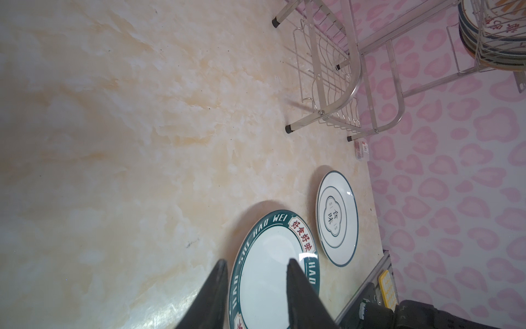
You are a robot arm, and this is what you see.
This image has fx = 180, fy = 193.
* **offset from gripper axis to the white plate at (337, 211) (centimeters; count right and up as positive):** (21, -22)
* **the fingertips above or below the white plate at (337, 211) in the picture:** below
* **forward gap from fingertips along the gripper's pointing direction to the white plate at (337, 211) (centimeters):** 30
